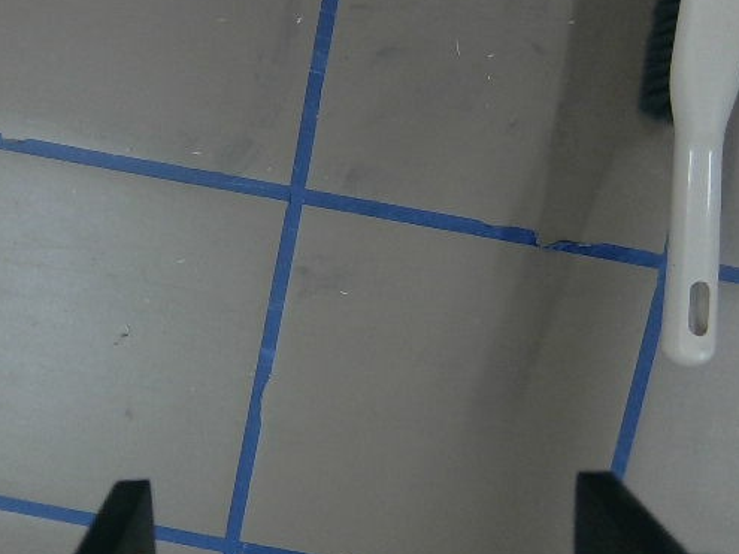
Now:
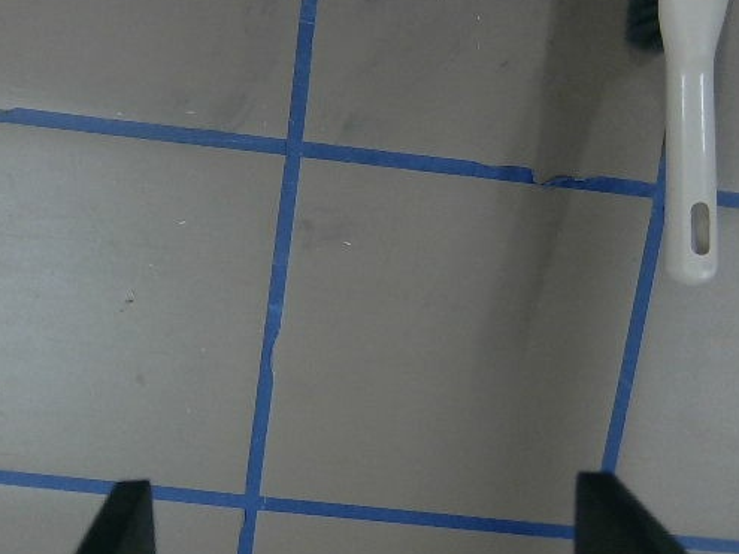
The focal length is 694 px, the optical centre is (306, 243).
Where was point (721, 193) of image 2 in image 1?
[729, 269]
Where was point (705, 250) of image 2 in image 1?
[703, 330]
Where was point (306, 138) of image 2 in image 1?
[309, 185]
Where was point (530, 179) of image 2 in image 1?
[533, 242]
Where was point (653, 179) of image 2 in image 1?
[660, 250]
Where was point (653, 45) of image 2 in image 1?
[665, 116]
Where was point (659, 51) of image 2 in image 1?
[669, 123]
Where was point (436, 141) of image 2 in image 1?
[439, 197]
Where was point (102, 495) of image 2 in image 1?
[83, 526]
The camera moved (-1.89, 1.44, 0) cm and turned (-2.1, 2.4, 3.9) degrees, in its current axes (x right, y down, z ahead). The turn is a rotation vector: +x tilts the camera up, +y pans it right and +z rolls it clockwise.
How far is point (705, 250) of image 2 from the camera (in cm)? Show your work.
Same point in image 1: (703, 330)
Lens distortion: small
Without the rotation = (703, 330) rotated by (2.1, -2.4, -3.9) degrees = (668, 277)
Shift in x = 668 - 705 = -37 px
Pixels from centre = 668 - 306 = 362 px
Depth = (focal length * move right - pixels from centre * move ahead) / shift = (694 * (-1.89) - 362 * 0) / (-37) = (-1311.66 - 0) / (-37) = -1311.66 / (-37) = 35.5 cm
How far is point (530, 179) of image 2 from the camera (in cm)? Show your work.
Same point in image 1: (533, 242)
Lens distortion: small
Without the rotation = (533, 242) rotated by (2.1, -2.4, -3.9) degrees = (500, 202)
Shift in x = 500 - 530 = -30 px
Pixels from centre = 500 - 306 = 194 px
Depth = (focal length * move right - pixels from centre * move ahead) / shift = (694 * (-1.89) - 194 * 0) / (-30) = (-1311.66 - 0) / (-30) = -1311.66 / (-30) = 43.7 cm
